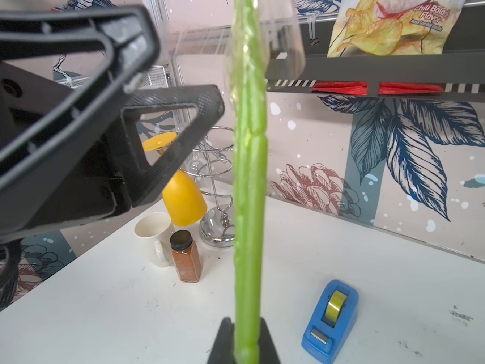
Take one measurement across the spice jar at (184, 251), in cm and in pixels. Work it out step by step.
Real span ≈ 11.2 cm
Endpoints: (178, 230), (193, 282)
Apparent span = sqrt((193 - 178)^2 + (282 - 230)^2) = 54 px
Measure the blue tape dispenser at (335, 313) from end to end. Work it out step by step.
Real span ≈ 12.2 cm
Endpoints: (313, 356), (349, 286)
Apparent span = sqrt((349 - 313)^2 + (356 - 286)^2) = 79 px
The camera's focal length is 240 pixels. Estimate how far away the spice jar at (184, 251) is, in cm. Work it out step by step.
Depth = focal length * real span / apparent span = 240 * 11.2 / 54 = 49.8 cm
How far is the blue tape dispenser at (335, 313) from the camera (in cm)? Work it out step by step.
Depth = focal length * real span / apparent span = 240 * 12.2 / 79 = 37.1 cm
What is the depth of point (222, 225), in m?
0.635
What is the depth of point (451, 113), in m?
0.454
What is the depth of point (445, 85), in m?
0.323
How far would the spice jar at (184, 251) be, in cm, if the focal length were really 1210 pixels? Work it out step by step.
Depth = focal length * real span / apparent span = 1210 * 11.2 / 54 = 251.0 cm
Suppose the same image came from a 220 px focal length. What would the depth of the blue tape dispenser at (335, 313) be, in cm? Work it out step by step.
Depth = focal length * real span / apparent span = 220 * 12.2 / 79 = 34.0 cm
